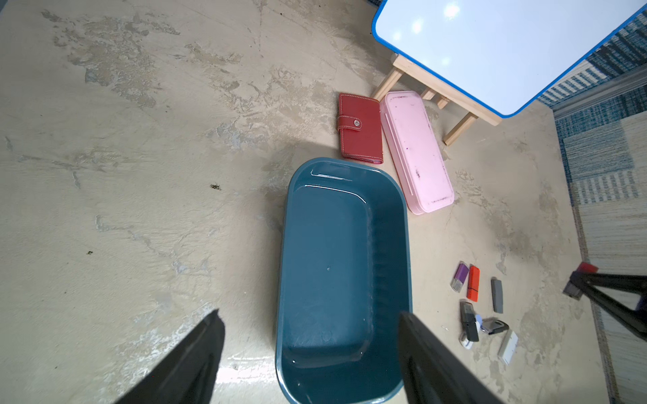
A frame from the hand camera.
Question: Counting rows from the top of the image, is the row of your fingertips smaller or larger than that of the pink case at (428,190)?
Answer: larger

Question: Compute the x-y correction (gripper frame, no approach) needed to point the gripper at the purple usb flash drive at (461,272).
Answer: right: 10.2 inches, down: 8.1 inches

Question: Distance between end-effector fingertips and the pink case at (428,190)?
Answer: 13.3 inches

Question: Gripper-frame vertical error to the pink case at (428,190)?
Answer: down: 2.8 inches

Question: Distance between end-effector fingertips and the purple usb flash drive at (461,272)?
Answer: 16.0 inches

